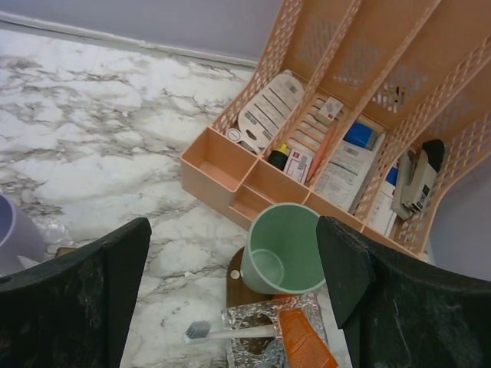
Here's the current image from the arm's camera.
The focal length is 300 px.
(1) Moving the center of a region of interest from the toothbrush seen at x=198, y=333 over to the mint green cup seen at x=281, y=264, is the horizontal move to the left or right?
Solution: right
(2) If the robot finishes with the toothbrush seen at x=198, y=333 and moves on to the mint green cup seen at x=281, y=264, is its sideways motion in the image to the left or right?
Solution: right
